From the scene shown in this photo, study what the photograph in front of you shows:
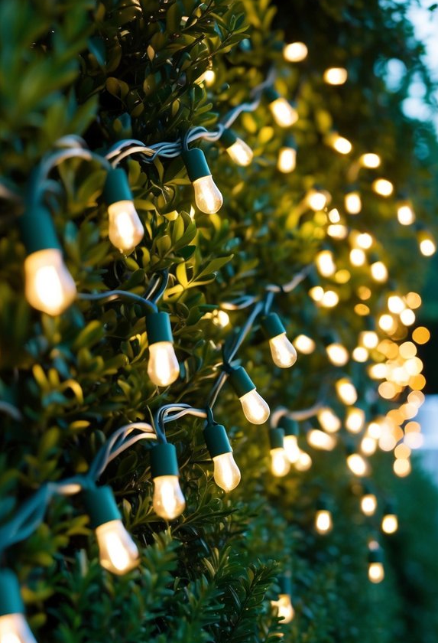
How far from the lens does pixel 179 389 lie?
1.64m

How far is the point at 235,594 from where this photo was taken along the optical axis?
1.59 m

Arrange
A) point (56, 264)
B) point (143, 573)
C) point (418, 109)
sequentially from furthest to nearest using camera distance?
1. point (418, 109)
2. point (143, 573)
3. point (56, 264)

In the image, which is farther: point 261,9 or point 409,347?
point 409,347

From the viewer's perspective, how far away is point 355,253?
3145 millimetres

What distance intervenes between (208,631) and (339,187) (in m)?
2.09

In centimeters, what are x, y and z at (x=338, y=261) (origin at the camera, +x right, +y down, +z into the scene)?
(49, -25, 317)

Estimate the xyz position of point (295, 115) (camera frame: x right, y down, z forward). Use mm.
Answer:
(253, -679, 2540)

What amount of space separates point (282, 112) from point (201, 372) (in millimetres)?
1149

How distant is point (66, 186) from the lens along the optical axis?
3.58 ft

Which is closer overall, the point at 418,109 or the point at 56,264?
the point at 56,264

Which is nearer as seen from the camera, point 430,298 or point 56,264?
point 56,264

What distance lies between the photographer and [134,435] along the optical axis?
130 centimetres

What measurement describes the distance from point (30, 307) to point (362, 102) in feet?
8.03

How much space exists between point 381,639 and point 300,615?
0.90m

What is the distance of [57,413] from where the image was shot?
1.14 metres

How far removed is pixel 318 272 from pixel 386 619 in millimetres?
1475

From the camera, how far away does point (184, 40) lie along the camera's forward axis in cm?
146

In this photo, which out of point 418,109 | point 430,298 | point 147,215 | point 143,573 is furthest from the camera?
point 430,298

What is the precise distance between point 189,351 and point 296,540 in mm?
1400

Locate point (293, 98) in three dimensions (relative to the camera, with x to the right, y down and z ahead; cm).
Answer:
(29, -87, 300)

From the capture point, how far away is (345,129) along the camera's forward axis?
3.28 m

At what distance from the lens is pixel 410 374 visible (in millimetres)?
4386
